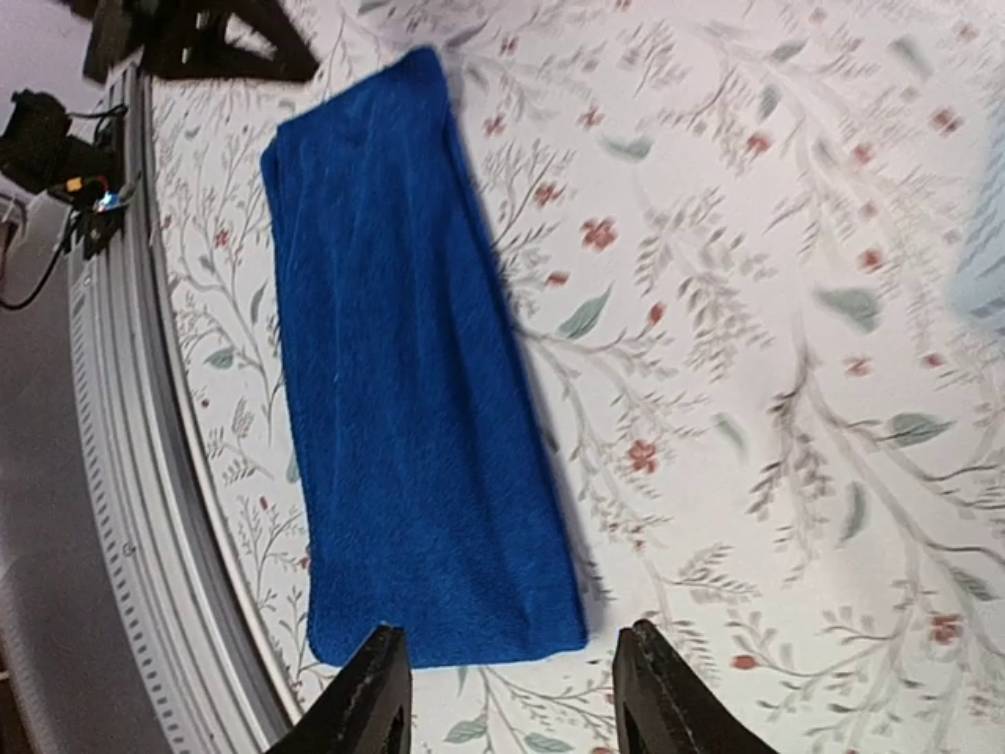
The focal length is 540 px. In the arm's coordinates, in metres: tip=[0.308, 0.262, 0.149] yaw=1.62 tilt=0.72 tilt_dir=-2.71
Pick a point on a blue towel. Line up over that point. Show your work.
Blue towel: at (437, 534)
Going straight down, the gripper lands at: (609, 557)
Gap right in the picture ≈ -0.080 m
Gap up in the picture ≈ 0.011 m
Picture right, in the arm's axes = (cos(yaw), sin(yaw)) = (cos(1.62), sin(1.62)) = (-0.049, 0.999)
Picture up, in the arm's axes = (-sin(yaw), cos(yaw)) = (-0.999, -0.049)
Move = gap right × picture right + gap up × picture up = -0.080 × (-0.049, 0.999) + 0.011 × (-0.999, -0.049) = (-0.007, -0.080) m
Target = tip + move = (0.308, 0.262) + (-0.007, -0.080) = (0.301, 0.182) m
Distance to move = √((-0.007)² + (-0.080)²) = 0.080 m
Lined up to begin with (within 0.02 m)? 0.080 ≥ 0.02, so no
